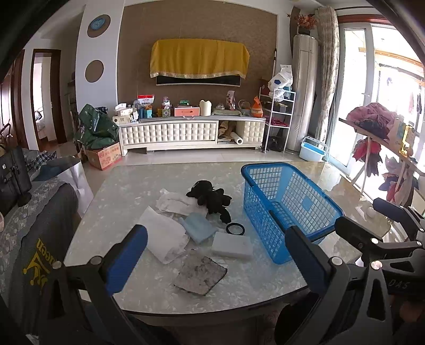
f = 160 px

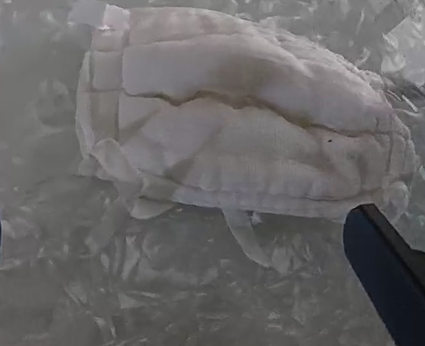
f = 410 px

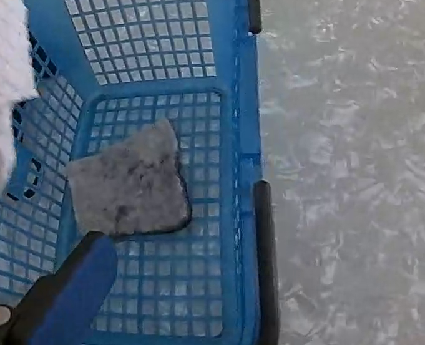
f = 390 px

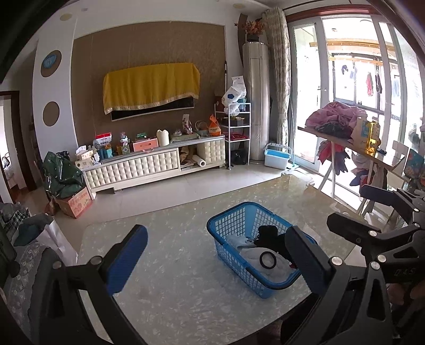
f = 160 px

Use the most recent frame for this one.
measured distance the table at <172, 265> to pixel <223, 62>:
91 in
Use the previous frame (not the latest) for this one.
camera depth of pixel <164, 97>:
13 in
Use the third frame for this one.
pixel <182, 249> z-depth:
11 in
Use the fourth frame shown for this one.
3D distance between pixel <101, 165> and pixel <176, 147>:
33 in
